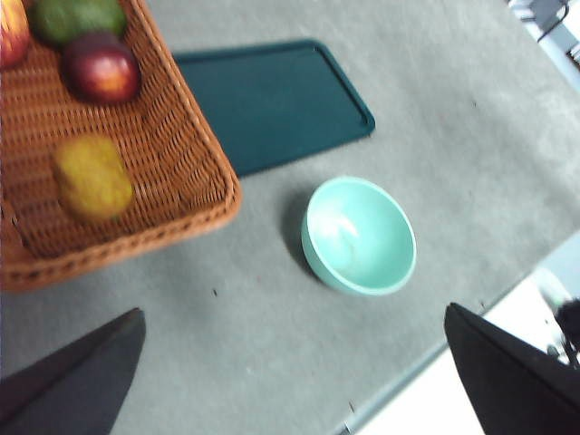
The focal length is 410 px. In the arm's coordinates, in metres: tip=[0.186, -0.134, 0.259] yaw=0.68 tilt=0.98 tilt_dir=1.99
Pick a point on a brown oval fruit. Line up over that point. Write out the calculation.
Brown oval fruit: pixel (93, 177)
Spot straight below the gripper: (185, 419)
Error right in the picture ≈ -0.099 m
Error up in the picture ≈ 0.152 m
Picture right, in the arm's axes = (cos(yaw), sin(yaw)) = (cos(0.68), sin(0.68)) = (0.778, 0.629)
Picture up, in the arm's axes = (-sin(yaw), cos(yaw)) = (-0.629, 0.778)
Move = error right × picture right + error up × picture up = -0.099 × (0.778, 0.629) + 0.152 × (-0.629, 0.778) = (-0.173, 0.056) m
Goal = tip + move = (0.186, -0.134) + (-0.173, 0.056) = (0.013, -0.078) m
Length of the move = √((-0.173)² + 0.056²) = 0.182 m
Lined up before the move (within 0.02 m)? 0.182 ≥ 0.02, so no
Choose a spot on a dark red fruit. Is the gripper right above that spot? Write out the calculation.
Dark red fruit: pixel (101, 69)
Spot straight below the gripper: (185, 419)
Error right in the picture ≈ -0.117 m
Error up in the picture ≈ 0.254 m
Picture right, in the arm's axes = (cos(yaw), sin(yaw)) = (cos(0.68), sin(0.68)) = (0.778, 0.629)
Picture up, in the arm's axes = (-sin(yaw), cos(yaw)) = (-0.629, 0.778)
Move = error right × picture right + error up × picture up = -0.117 × (0.778, 0.629) + 0.254 × (-0.629, 0.778) = (-0.251, 0.124) m
Goal = tip + move = (0.186, -0.134) + (-0.251, 0.124) = (-0.065, -0.010) m
Length of the move = √((-0.251)² + 0.124²) = 0.280 m
Lined up (within 0.02 m)? 0.280 ≥ 0.02, so no
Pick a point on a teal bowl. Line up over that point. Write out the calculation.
Teal bowl: pixel (360, 236)
Spot straight below the gripper: (185, 419)
Error right in the picture ≈ 0.164 m
Error up in the picture ≈ 0.190 m
Picture right, in the arm's axes = (cos(yaw), sin(yaw)) = (cos(0.68), sin(0.68)) = (0.778, 0.629)
Picture up, in the arm's axes = (-sin(yaw), cos(yaw)) = (-0.629, 0.778)
Move = error right × picture right + error up × picture up = 0.164 × (0.778, 0.629) + 0.190 × (-0.629, 0.778) = (0.008, 0.251) m
Goal = tip + move = (0.186, -0.134) + (0.008, 0.251) = (0.194, 0.117) m
Length of the move = √(0.008² + 0.251²) = 0.251 m
Lined up before the move (within 0.02 m)? 0.251 ≥ 0.02, so no
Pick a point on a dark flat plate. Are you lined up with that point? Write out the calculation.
Dark flat plate: pixel (267, 101)
Spot straight below the gripper: (185, 419)
Error right in the picture ≈ 0.045 m
Error up in the picture ≈ 0.344 m
Picture right, in the arm's axes = (cos(yaw), sin(yaw)) = (cos(0.68), sin(0.68)) = (0.778, 0.629)
Picture up, in the arm's axes = (-sin(yaw), cos(yaw)) = (-0.629, 0.778)
Move = error right × picture right + error up × picture up = 0.045 × (0.778, 0.629) + 0.344 × (-0.629, 0.778) = (-0.181, 0.296) m
Goal = tip + move = (0.186, -0.134) + (-0.181, 0.296) = (0.005, 0.162) m
Length of the move = √((-0.181)² + 0.296²) = 0.347 m
Lined up (within 0.02 m)? 0.347 ≥ 0.02, so no
